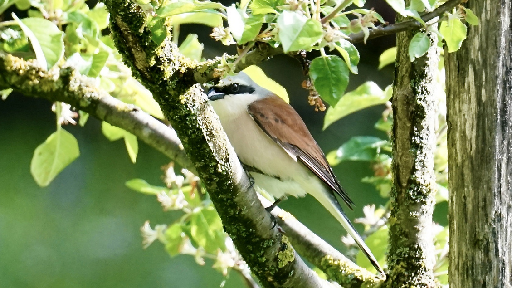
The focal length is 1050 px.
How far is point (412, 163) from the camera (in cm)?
65.6
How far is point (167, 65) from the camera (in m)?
0.540
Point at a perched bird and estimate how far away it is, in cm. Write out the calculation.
Location: (278, 148)
Edge pixels: (220, 82), (382, 275)
Size in pixels = sqrt((382 - 220)^2 + (275 - 82)^2) = 252 px
Actual size: about 19.7 cm
Distance = focal length * actual size / size in pixels = 1050 * 19.7 / 252 = 82.1 cm
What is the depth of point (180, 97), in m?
0.543
